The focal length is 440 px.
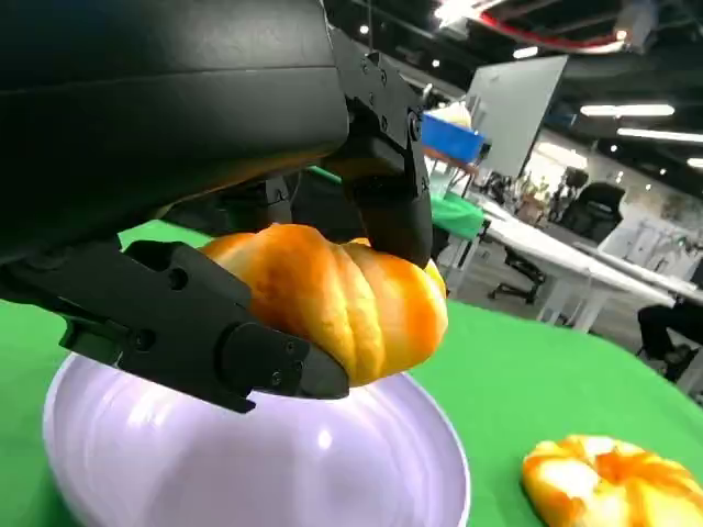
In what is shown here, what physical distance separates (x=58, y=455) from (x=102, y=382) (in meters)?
0.062

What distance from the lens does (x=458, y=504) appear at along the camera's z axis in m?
0.196

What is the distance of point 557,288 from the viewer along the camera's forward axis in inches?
47.79

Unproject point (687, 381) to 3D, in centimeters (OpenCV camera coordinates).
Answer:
(199.1, 70.6, 258.0)

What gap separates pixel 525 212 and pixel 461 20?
8.841ft

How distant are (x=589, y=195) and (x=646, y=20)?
7.226 ft

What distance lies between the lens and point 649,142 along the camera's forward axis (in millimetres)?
5043

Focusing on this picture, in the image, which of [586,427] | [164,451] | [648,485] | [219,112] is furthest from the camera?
[586,427]

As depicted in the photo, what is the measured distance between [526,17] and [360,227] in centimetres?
567.9

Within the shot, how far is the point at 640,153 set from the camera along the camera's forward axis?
16.779ft

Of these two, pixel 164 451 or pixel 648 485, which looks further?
pixel 648 485

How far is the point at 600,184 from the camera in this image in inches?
136.49

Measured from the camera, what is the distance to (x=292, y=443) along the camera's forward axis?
0.731ft

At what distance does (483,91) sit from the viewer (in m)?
1.549

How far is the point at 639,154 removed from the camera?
512.2 centimetres

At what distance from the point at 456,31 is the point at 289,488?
656.2 centimetres

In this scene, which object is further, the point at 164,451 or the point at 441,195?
the point at 441,195

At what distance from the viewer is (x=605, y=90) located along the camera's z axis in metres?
5.075

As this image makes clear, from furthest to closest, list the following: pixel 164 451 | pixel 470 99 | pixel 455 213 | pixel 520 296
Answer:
1. pixel 520 296
2. pixel 470 99
3. pixel 455 213
4. pixel 164 451

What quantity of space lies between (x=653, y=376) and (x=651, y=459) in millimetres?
389

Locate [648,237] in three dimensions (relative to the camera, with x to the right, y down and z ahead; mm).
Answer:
(3473, -330, 5106)

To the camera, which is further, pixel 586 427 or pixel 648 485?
pixel 586 427

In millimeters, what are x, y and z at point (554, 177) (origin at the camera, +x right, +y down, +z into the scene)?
(2440, -1095, 5339)
